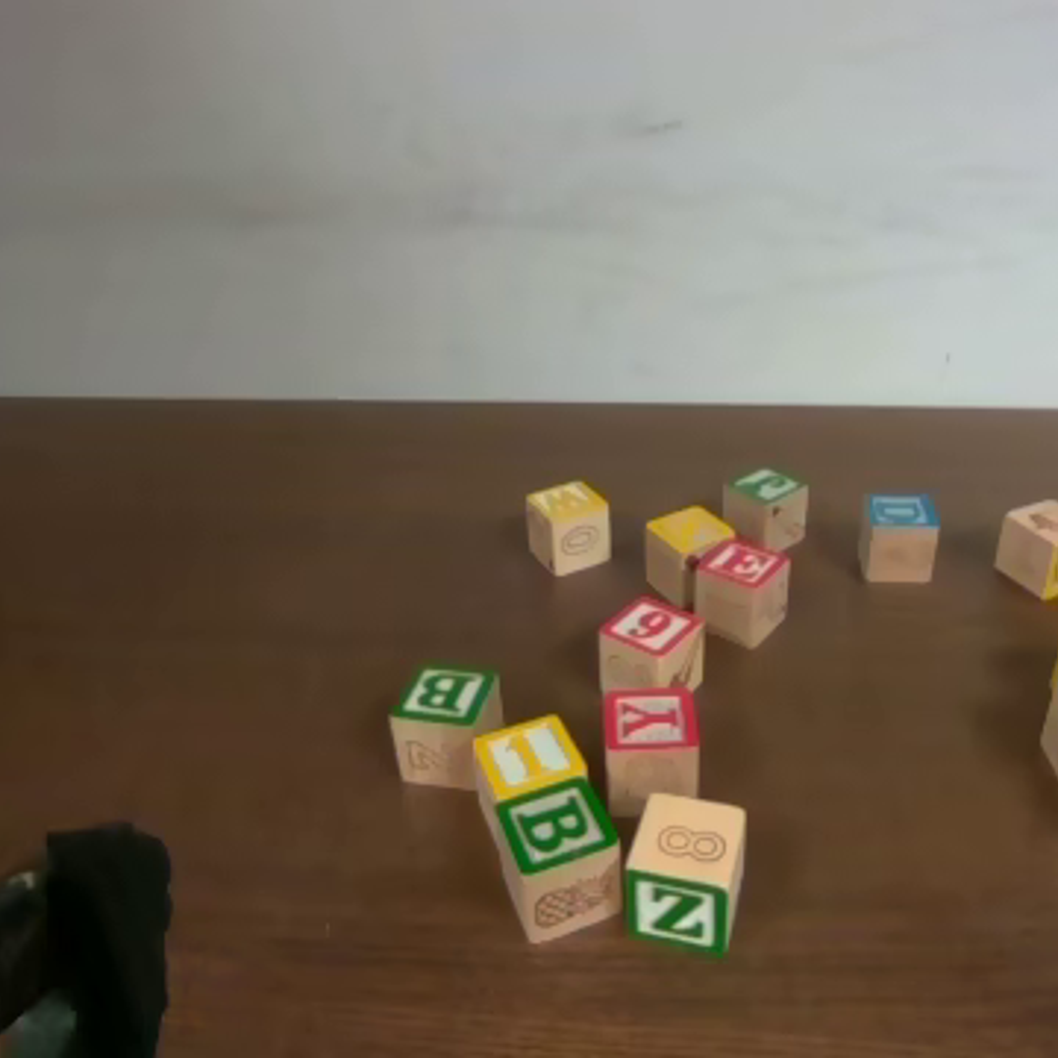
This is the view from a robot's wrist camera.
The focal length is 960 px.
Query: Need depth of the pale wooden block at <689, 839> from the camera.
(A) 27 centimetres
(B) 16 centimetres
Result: A
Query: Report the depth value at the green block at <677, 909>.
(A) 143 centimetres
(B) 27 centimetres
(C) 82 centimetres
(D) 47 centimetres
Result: B
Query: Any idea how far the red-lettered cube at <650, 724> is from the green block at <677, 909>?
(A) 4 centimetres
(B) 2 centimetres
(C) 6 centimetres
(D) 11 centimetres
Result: C
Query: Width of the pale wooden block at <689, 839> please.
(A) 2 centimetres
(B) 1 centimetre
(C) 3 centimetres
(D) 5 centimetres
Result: C
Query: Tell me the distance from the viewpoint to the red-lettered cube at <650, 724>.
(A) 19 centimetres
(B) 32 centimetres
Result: B
